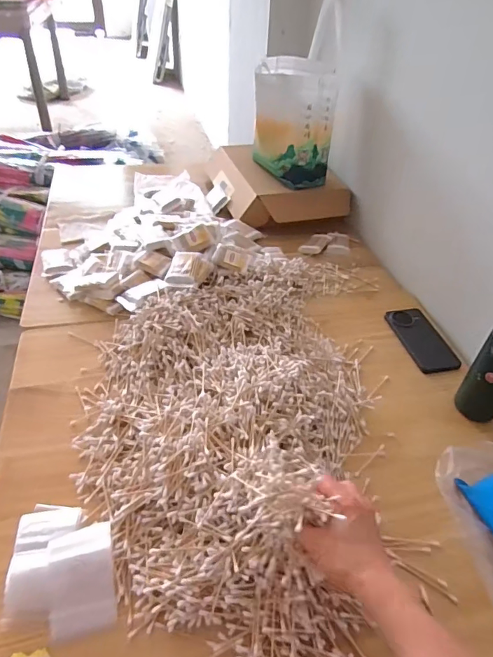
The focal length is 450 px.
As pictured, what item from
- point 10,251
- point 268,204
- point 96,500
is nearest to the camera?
point 96,500

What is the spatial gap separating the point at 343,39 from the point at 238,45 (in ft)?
2.429

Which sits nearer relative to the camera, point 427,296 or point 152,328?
point 152,328

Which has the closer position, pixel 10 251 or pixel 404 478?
pixel 404 478

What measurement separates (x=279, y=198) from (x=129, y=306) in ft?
1.500

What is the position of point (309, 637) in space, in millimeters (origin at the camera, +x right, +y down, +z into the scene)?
(64, 312, 455)

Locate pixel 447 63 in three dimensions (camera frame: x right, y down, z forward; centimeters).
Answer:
(34.8, -45.9, 78.2)

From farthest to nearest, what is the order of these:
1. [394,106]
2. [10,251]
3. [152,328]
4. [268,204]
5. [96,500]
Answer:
[10,251] > [268,204] > [394,106] > [152,328] > [96,500]

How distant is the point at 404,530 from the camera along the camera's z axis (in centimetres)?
54.1

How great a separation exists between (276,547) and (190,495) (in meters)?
0.116

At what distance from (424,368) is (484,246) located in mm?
216

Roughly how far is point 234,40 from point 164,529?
1620 millimetres

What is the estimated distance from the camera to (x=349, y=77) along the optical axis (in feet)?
3.275

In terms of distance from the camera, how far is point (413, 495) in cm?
57.1

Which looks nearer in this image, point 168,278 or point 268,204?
point 168,278

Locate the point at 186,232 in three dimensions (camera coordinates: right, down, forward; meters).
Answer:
(-0.114, -0.183, 0.859)

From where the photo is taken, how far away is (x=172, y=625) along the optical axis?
460 millimetres

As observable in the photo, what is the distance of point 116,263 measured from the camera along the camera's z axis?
0.866 meters

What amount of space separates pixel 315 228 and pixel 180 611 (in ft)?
2.732

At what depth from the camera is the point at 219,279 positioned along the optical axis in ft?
2.701

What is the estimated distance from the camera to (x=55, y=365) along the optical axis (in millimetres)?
732

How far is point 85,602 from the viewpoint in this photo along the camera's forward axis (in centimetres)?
47.8

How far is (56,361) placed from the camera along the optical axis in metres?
0.736
